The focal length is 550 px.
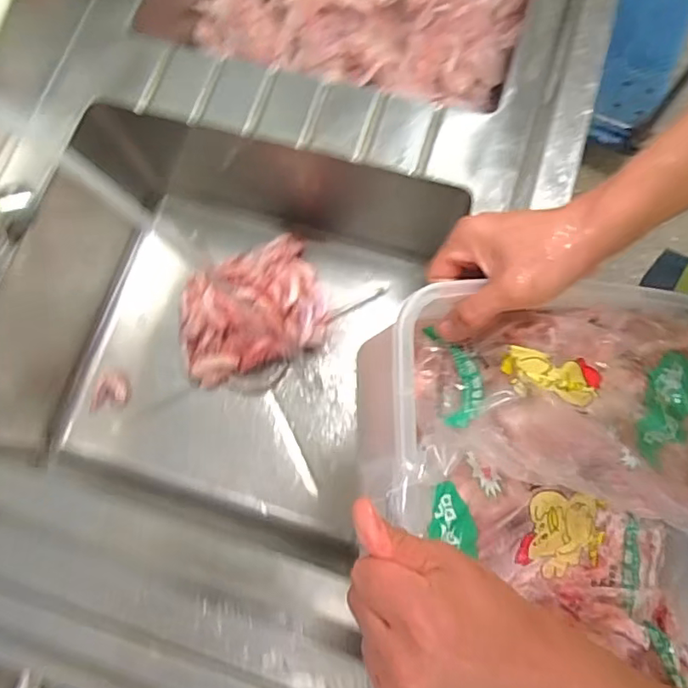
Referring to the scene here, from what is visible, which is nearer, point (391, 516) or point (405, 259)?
point (391, 516)

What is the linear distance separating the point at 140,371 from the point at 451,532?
0.620m

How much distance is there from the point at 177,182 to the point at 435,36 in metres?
0.467

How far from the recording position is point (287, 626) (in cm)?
51.1

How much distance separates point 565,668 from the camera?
0.285 m

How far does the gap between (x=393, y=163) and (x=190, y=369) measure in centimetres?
41.5

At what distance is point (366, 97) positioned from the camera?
675 millimetres

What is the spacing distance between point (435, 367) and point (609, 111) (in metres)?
1.210

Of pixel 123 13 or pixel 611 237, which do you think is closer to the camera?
pixel 611 237

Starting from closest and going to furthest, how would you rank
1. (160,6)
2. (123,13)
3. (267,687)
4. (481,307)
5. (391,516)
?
(391,516) → (481,307) → (267,687) → (123,13) → (160,6)

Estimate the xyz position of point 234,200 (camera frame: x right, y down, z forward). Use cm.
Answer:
(-17.6, -23.1, 88.8)

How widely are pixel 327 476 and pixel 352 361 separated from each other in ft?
0.560

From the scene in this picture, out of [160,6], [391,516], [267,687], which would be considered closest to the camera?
[391,516]

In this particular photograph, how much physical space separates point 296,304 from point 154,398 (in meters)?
0.262

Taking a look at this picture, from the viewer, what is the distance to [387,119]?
665 millimetres

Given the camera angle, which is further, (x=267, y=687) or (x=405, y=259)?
(x=405, y=259)

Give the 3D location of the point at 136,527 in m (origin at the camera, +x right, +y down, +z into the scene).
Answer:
(-0.212, 0.187, 0.563)

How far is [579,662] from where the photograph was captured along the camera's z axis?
287 mm

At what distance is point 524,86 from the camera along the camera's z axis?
66.6 cm

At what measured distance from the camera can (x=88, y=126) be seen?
72.9 centimetres

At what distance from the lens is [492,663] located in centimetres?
27.9

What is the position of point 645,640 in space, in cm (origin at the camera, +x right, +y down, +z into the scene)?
(22.1, 21.7, 40.4)

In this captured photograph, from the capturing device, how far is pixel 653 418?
1.273ft
